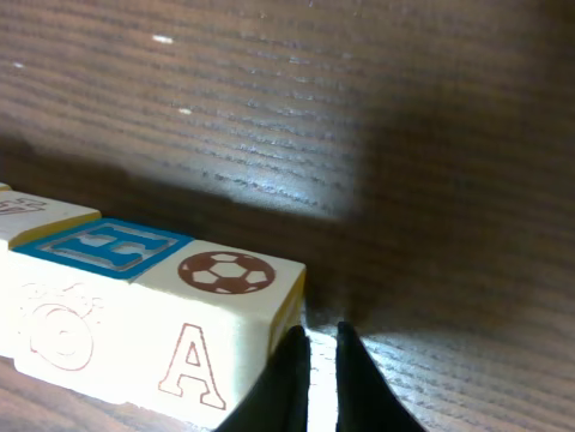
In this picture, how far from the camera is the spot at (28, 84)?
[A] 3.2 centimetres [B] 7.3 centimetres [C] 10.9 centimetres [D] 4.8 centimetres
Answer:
C
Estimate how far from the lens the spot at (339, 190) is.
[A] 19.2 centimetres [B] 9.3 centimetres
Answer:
B
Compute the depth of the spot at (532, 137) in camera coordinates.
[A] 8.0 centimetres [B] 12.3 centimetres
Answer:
A
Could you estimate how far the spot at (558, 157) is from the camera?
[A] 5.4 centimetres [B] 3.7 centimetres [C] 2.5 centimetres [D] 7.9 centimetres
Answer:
D
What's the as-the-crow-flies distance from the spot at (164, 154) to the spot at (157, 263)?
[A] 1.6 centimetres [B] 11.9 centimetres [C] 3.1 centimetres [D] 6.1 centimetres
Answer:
C
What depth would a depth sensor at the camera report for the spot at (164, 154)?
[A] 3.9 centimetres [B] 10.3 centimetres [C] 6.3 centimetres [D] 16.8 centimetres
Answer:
B
